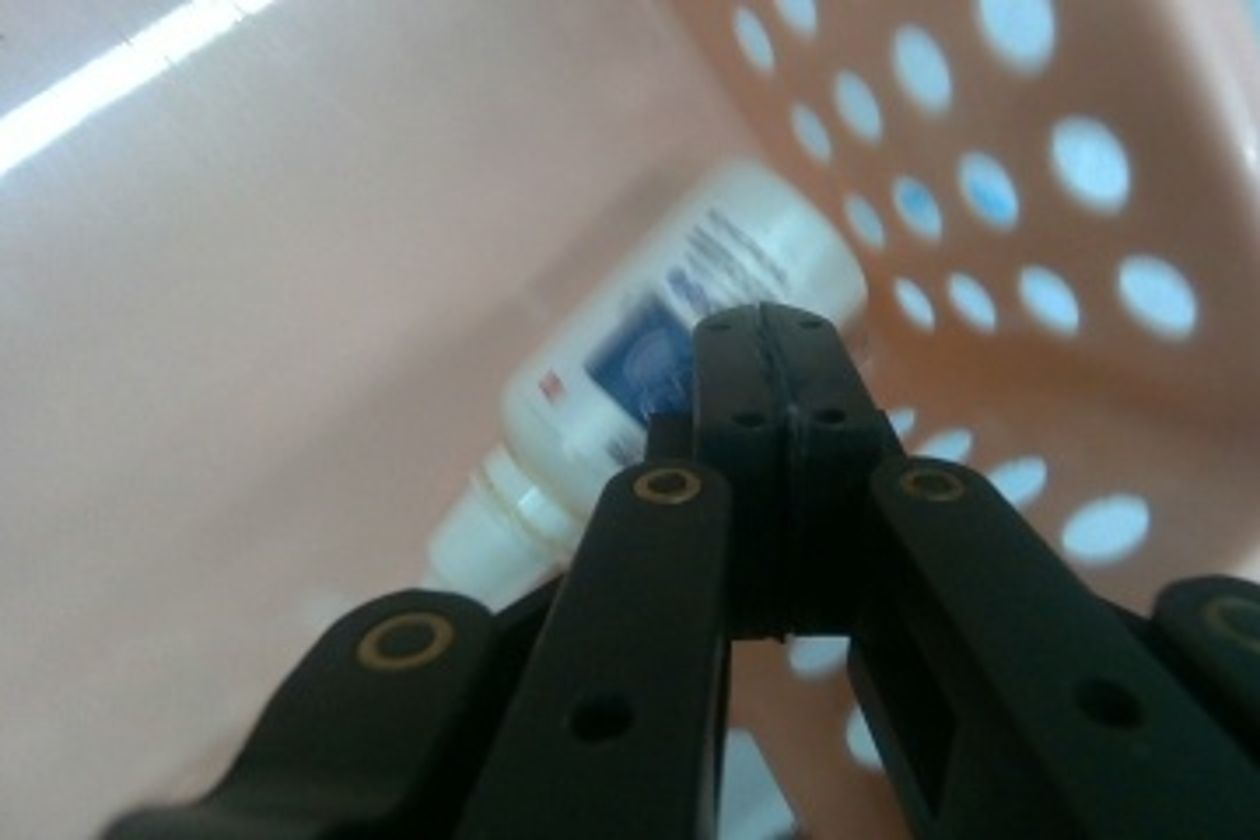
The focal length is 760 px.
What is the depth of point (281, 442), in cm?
12.2
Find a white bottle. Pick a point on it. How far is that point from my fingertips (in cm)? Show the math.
Where the fingertips would meet: at (752, 388), depth ~ 10.8 cm
White bottle: at (747, 246), depth ~ 10.5 cm
Ahead = object depth - fingertip depth = 10.5 - 10.8 = -0.3 cm
Right of the fingertips ~ -0.1 cm
Down from the fingertips ~ -1.9 cm
Total distance = sqrt(ahead**2 + right**2 + down**2) = sqrt((-0.3)**2 + (-0.1)**2 + (-1.9)**2) = 1.9 cm
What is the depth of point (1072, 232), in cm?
7.9
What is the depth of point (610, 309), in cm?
10.9
